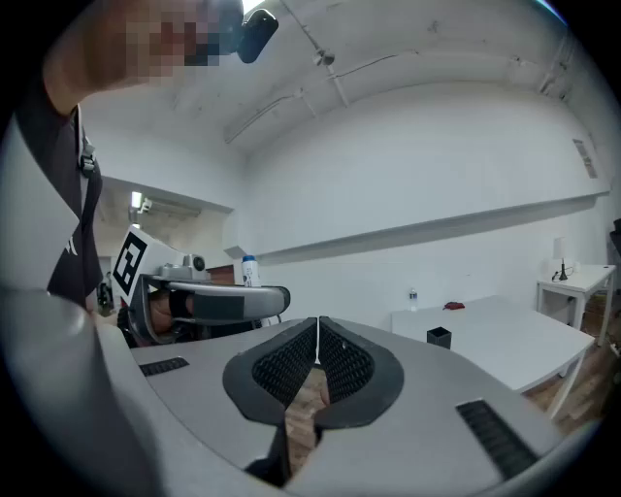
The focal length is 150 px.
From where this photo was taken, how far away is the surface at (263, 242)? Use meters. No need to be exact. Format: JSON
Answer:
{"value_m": 1.50}
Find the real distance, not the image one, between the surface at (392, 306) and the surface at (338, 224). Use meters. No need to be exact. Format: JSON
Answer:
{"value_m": 0.79}
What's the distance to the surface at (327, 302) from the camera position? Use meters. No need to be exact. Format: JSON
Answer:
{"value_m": 1.29}
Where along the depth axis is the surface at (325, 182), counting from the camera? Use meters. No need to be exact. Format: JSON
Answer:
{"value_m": 1.22}
